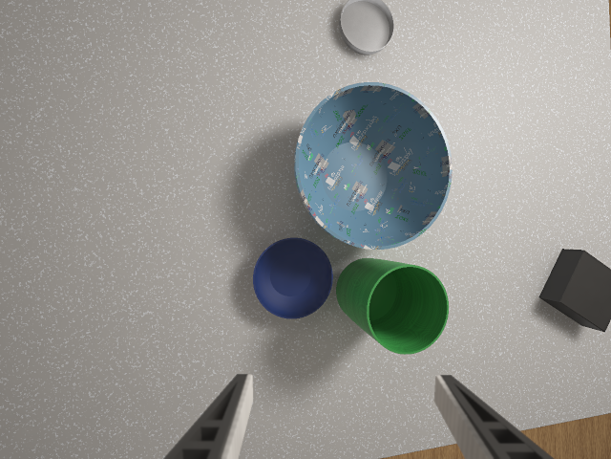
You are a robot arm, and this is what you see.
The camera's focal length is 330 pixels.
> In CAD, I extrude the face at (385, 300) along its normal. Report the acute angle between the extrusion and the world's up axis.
0°
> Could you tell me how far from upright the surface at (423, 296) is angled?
1°
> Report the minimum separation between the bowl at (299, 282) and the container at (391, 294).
1 cm
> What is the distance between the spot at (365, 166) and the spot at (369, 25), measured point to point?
16 cm
